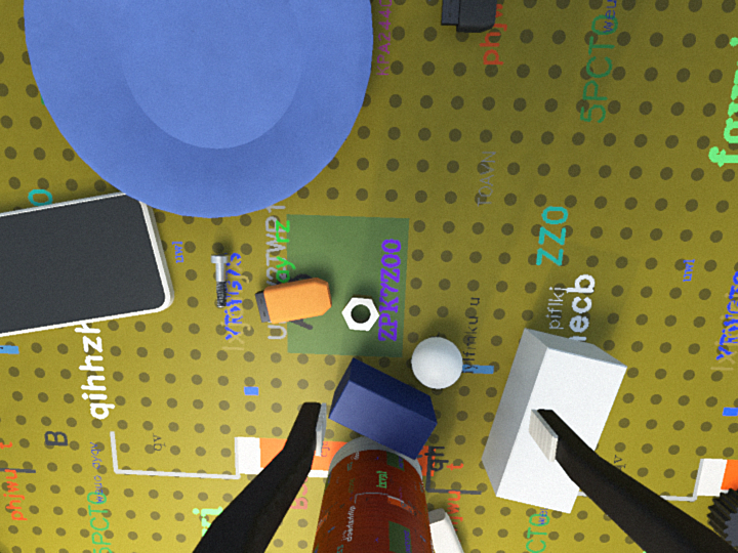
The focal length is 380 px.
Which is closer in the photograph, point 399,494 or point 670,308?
point 399,494

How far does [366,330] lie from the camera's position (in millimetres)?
242

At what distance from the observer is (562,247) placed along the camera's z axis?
229 millimetres

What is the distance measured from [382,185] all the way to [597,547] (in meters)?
0.288

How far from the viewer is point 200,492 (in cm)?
26.6

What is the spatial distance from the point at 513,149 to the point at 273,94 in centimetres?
13.9

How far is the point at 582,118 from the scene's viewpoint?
0.216 meters

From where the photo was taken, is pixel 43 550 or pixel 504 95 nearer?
pixel 504 95

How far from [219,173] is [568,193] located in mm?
201

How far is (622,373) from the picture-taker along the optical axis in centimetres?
20.6

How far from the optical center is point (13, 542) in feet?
0.913

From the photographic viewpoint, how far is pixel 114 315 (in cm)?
23.6

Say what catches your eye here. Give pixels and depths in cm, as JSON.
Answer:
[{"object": "ball", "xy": [437, 363], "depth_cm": 21.4}, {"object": "block", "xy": [383, 409], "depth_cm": 21.5}, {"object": "nut", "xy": [358, 322], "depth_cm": 23.4}, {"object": "plug", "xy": [293, 300], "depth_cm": 22.7}, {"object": "bolt", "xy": [220, 277], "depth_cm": 22.9}]

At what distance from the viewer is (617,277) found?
23.1 cm

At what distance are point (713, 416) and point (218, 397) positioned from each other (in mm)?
322

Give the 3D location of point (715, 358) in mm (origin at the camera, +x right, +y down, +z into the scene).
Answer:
(217, 52, 239)

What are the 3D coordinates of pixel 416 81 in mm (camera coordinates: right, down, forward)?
(27, -110, 215)

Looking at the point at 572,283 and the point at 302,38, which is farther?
the point at 572,283
